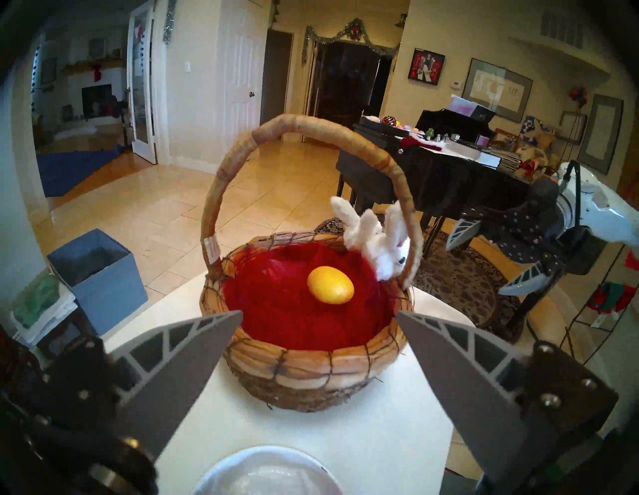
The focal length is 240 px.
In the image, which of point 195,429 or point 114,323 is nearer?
point 195,429

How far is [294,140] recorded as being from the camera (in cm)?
489.0

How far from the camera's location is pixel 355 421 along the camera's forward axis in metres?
0.267

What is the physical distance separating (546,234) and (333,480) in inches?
14.32

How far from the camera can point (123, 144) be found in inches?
130.04

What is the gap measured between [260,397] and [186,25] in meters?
3.359

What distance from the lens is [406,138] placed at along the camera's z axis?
1.007 meters

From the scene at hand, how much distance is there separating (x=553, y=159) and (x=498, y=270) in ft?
4.667

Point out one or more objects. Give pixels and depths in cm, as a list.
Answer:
- yellow egg (330, 285): 25.9 cm

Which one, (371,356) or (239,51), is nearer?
(371,356)

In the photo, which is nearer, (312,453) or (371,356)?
(371,356)

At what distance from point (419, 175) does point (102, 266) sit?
169.0cm

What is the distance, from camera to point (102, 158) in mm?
2819

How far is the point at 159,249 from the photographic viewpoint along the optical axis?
1.604 meters

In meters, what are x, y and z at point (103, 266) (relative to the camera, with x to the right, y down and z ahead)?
(-1.174, 0.108, 1.153)

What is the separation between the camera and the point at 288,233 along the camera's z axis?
1.134 feet

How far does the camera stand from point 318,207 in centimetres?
259.1

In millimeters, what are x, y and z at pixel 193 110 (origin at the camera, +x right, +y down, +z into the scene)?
(-1446, -1572, 2562)
